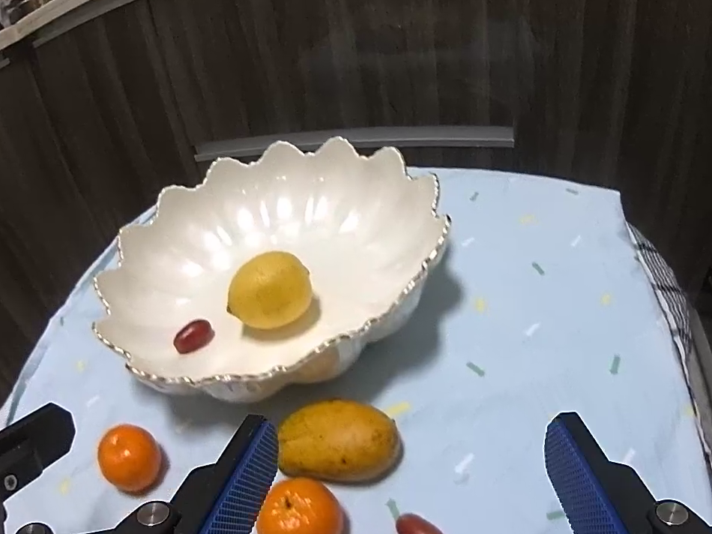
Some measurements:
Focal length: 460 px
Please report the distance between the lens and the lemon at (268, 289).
~306 mm
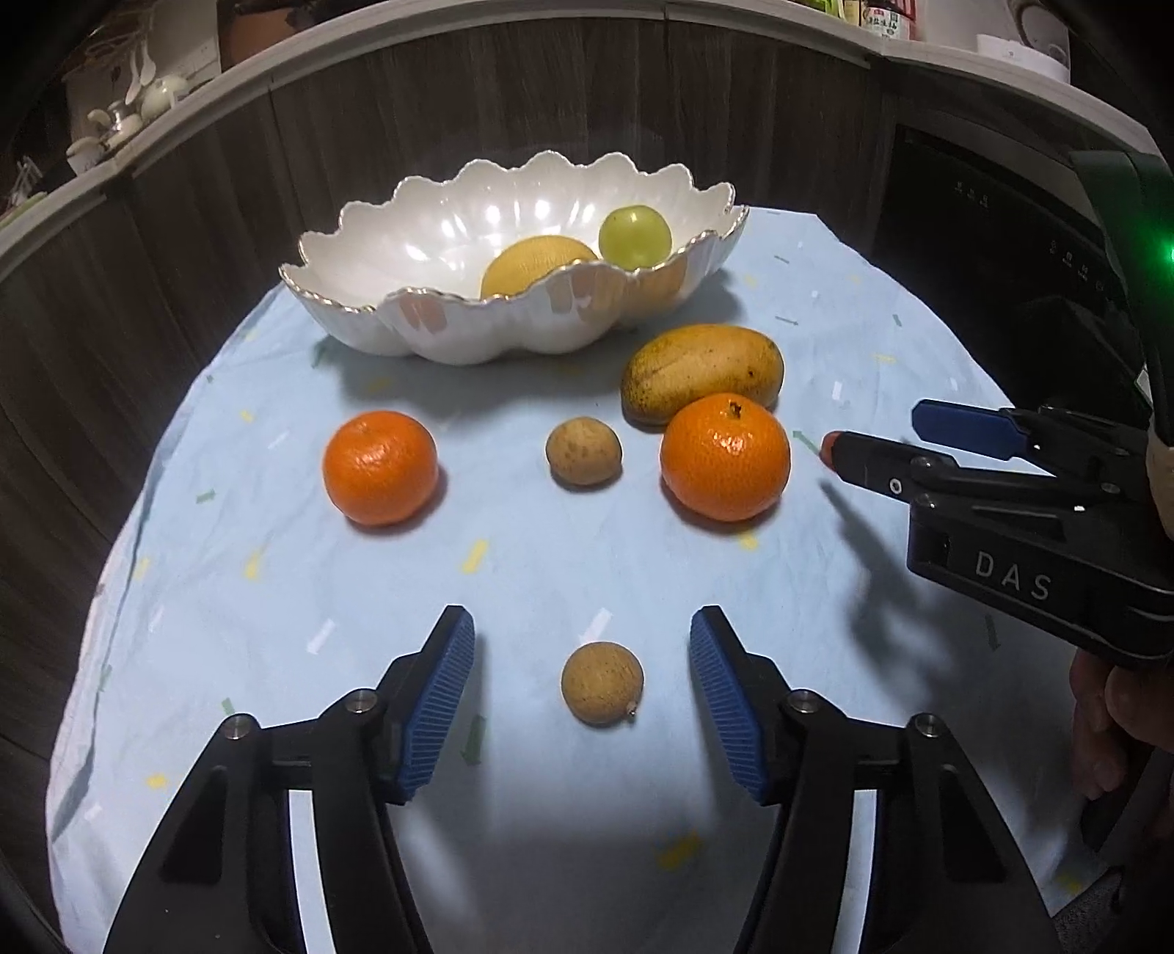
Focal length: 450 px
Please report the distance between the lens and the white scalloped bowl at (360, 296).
~248 mm
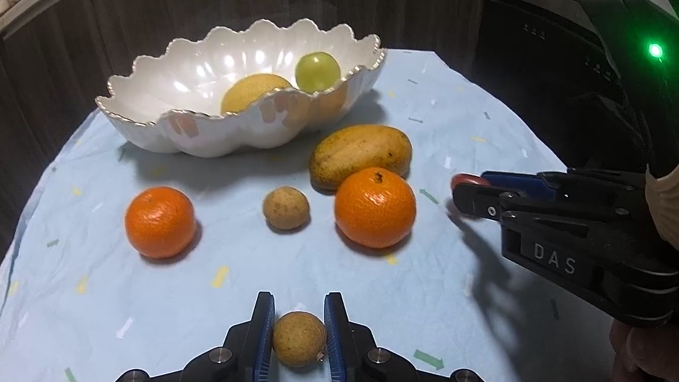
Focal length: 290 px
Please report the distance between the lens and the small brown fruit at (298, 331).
~104 mm
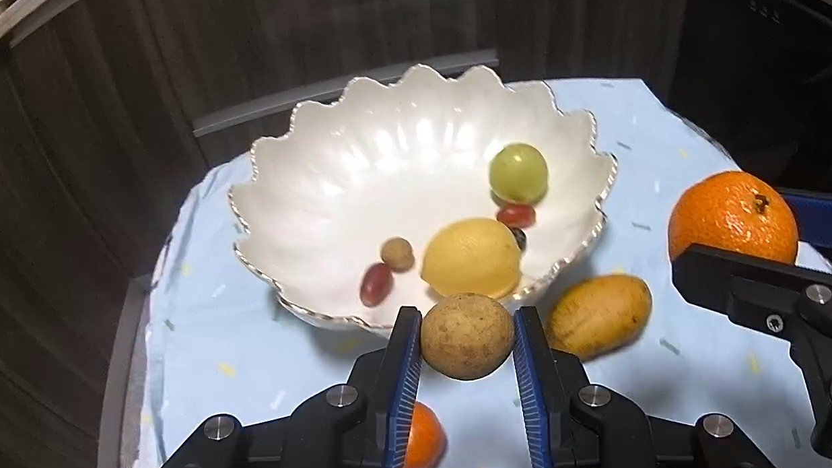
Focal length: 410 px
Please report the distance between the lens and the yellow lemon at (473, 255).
~241 mm
